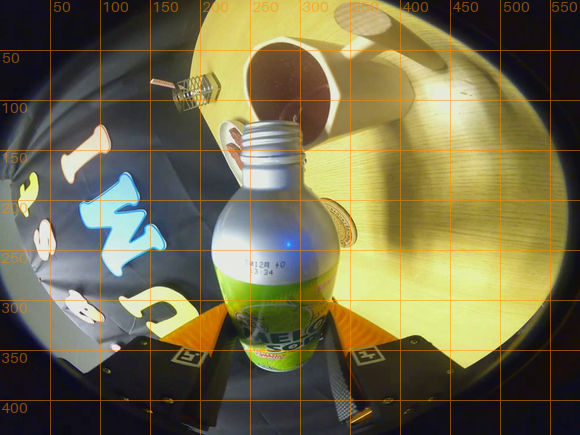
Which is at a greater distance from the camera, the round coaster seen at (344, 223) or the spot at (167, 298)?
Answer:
the spot at (167, 298)
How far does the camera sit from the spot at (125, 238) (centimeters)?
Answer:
53.5 centimeters
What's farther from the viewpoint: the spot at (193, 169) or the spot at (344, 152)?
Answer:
the spot at (193, 169)
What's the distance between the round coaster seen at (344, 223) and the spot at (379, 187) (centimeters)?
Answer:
10.4 centimeters
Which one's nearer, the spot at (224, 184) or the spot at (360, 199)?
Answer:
the spot at (360, 199)
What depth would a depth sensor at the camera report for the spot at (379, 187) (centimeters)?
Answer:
21.3 centimeters
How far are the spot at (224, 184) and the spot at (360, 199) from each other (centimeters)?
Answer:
54.8 centimeters
